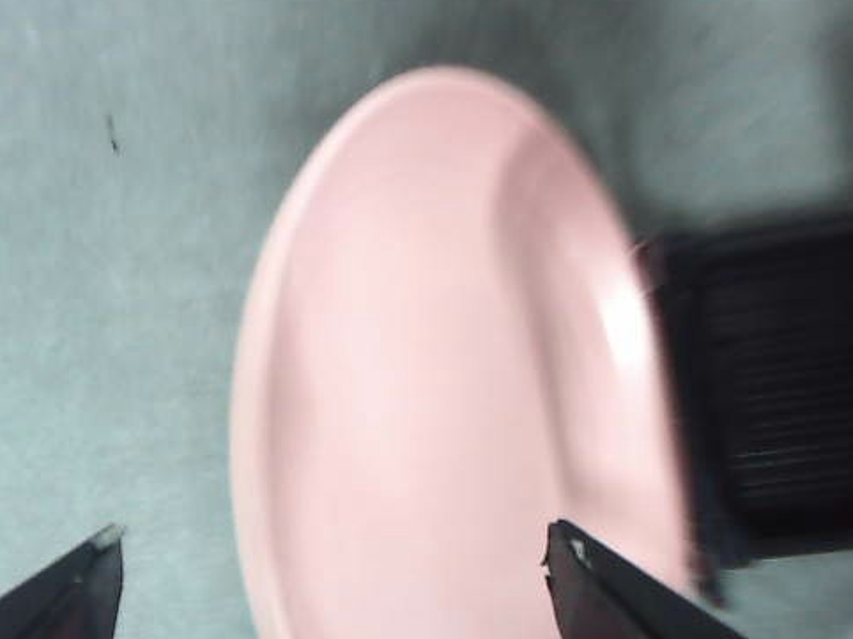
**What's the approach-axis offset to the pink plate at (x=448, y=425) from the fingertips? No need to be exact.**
13cm

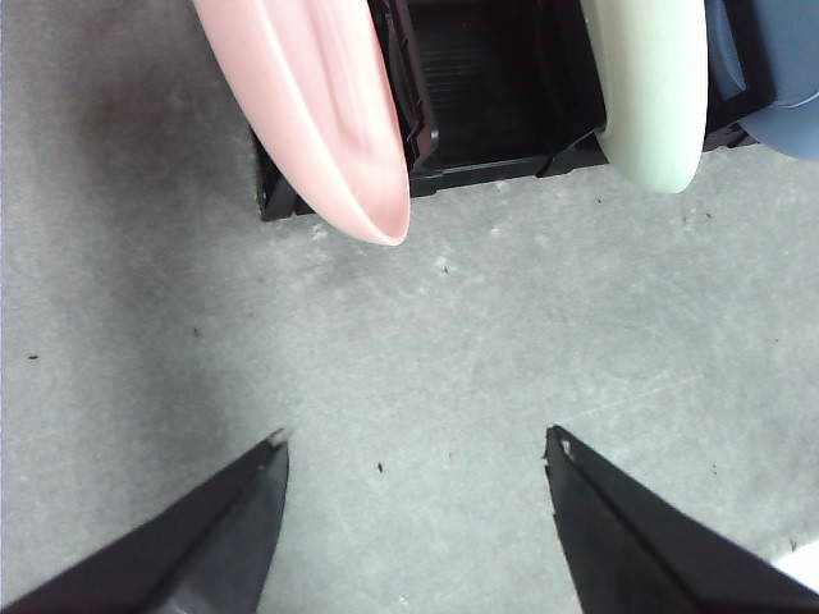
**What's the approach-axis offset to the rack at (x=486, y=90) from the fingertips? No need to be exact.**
29cm

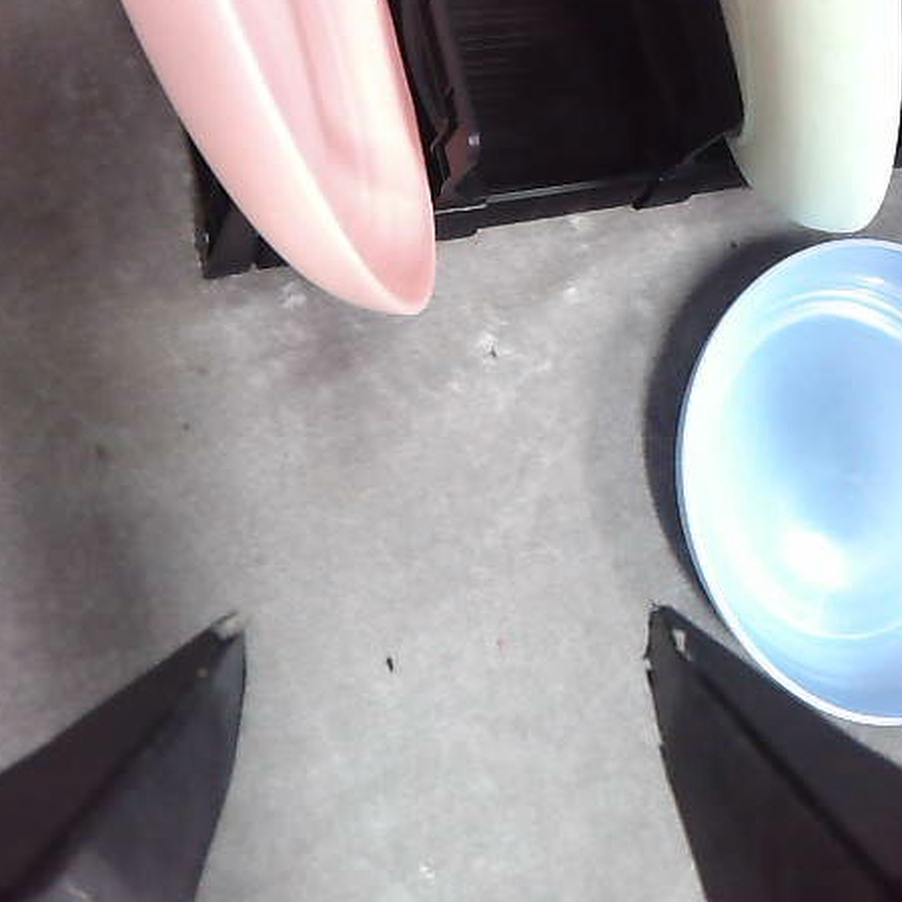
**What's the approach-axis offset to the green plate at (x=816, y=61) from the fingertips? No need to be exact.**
15cm

